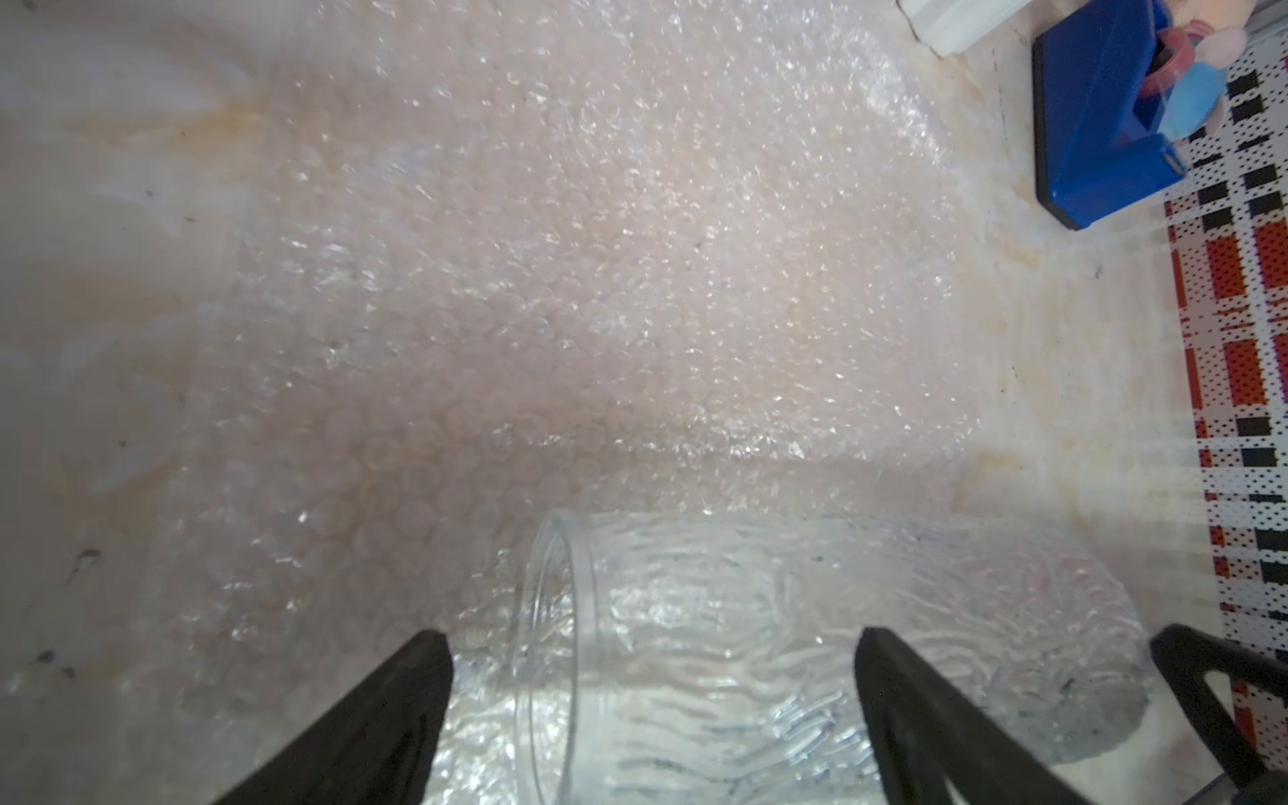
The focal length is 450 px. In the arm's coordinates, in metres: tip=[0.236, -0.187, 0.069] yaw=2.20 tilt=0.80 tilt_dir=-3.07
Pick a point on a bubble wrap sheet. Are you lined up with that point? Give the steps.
Bubble wrap sheet: at (597, 280)
Where the gripper would land if lowered vertically: (560, 596)
Error right in the picture ~ 0.009 m
Error up in the picture ~ 0.102 m
Picture right, in the arm's axes = (cos(yaw), sin(yaw)) = (cos(2.20), sin(2.20)) = (-0.589, 0.808)
Picture up, in the arm's axes = (-sin(yaw), cos(yaw)) = (-0.808, -0.589)
Move = error right * picture right + error up * picture up = 0.009 * (-0.589, 0.808) + 0.102 * (-0.808, -0.589) = (-0.088, -0.053) m
Goal = tip + move = (0.236, -0.187) + (-0.088, -0.053) = (0.148, -0.240) m
Distance to move = sqrt((-0.088)**2 + (-0.053)**2) = 0.103 m
Lined up (within 0.02 m)? 0.103 >= 0.02, so no
